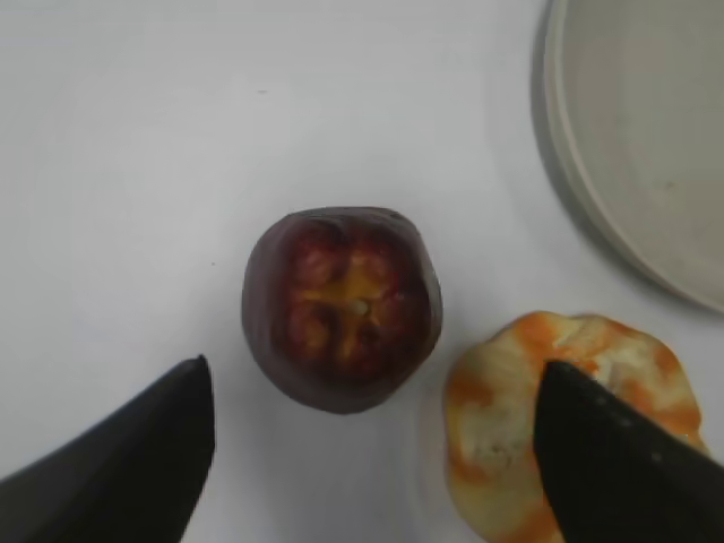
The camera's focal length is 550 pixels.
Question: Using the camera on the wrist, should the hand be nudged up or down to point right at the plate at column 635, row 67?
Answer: Move up in the image.

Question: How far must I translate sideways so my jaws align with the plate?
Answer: Around 128 millimetres right.

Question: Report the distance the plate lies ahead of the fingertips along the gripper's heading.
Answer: 187 millimetres forward.

